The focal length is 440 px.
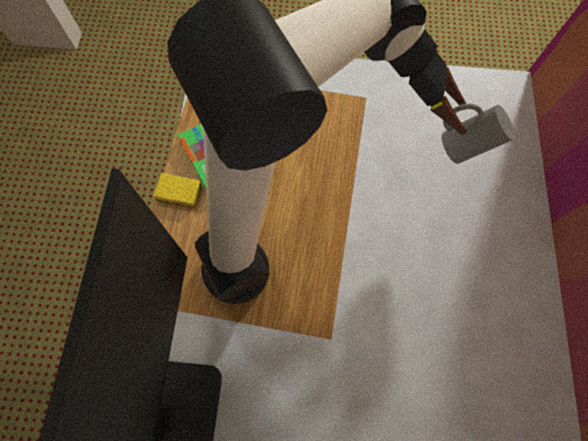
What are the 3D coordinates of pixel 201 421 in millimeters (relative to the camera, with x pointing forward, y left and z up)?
(816, 173, -375)

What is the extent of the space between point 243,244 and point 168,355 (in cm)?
25.4

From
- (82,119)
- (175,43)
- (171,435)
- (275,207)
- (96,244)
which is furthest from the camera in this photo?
(82,119)

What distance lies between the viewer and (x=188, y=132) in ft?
3.312

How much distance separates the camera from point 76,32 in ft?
6.728

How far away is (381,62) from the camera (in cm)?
112.4

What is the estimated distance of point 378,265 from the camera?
93.7 centimetres

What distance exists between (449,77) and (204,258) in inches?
21.65

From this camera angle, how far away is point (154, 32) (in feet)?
6.927

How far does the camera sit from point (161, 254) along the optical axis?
0.653 m

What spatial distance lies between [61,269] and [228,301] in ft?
3.706

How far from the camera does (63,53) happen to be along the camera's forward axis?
205.7cm

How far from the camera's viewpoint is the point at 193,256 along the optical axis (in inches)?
36.81

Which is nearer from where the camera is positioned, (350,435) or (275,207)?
(350,435)

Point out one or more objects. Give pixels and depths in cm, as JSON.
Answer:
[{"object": "sponge", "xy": [177, 190], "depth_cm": 96.1}, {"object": "mug", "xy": [478, 134], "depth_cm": 77.4}]

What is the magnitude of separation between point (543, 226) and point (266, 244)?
0.618 metres

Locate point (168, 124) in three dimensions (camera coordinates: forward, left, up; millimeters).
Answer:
(1935, 556, 426)

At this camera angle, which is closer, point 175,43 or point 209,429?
point 175,43
